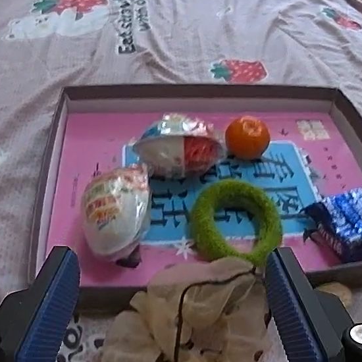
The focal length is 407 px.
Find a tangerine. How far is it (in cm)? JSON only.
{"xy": [247, 137], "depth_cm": 35.5}
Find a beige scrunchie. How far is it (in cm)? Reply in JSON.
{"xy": [192, 347], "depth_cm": 20.3}
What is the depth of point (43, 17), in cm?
55.4
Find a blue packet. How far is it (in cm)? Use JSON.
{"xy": [351, 226], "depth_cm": 28.3}
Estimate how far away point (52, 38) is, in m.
0.510
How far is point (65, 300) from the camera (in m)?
0.101
